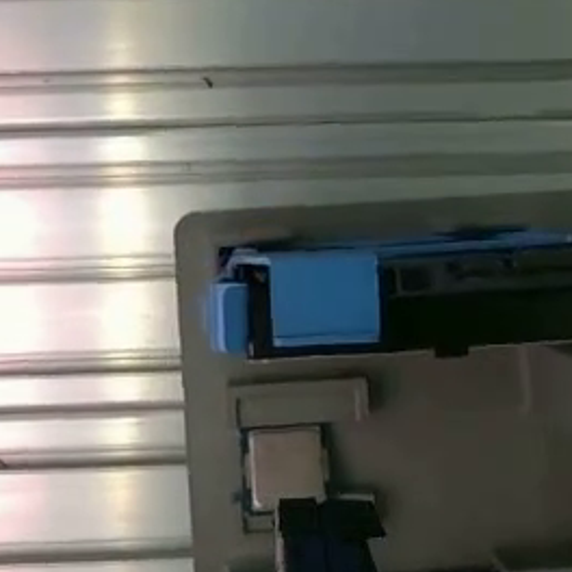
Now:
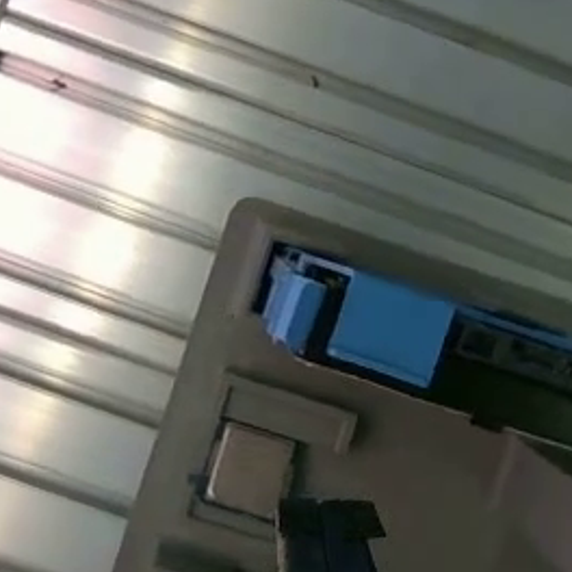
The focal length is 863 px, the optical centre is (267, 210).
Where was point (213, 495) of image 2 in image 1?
[259, 505]
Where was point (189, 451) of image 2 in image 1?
[222, 473]
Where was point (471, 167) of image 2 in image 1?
[384, 105]
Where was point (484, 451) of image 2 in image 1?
[502, 365]
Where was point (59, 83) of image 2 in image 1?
out of view
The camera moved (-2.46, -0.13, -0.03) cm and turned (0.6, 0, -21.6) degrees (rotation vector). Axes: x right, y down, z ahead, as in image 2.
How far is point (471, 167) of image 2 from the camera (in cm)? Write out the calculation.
Match in image 1: (384, 105)
Lens distortion: small
Without the rotation = (384, 105) rotated by (-0.6, 0, 21.6) degrees = (413, 164)
Shift in x = 413 - 471 = -58 px
Pixels from centre = 413 - 267 = 146 px
Depth = (focal length × move right - pixels from centre × move ahead) / shift = (863 × (-2.46) - 146 × (-0.03)) / (-58) = (-2122.98 - (-4.38)) / (-58) = -2118.6 / (-58) = 36.5 cm
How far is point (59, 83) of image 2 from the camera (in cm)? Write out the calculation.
Match in image 1: out of view, so can't triangulate
Estimated depth ≈ 36.6 cm
